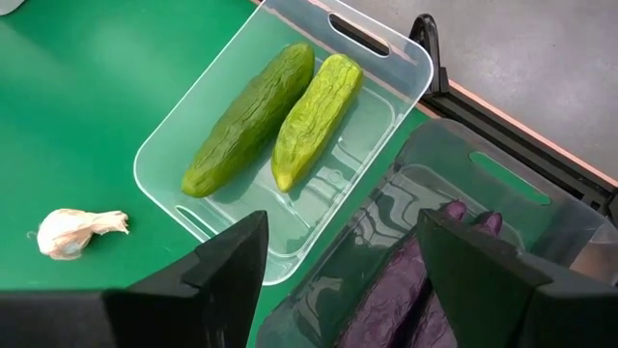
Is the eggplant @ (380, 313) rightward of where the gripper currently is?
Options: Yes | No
Yes
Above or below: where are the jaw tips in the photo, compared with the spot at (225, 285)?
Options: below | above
above
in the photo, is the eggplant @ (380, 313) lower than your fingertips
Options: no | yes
yes
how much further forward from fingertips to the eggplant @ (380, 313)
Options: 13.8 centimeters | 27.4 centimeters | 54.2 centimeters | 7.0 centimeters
7.0 centimeters
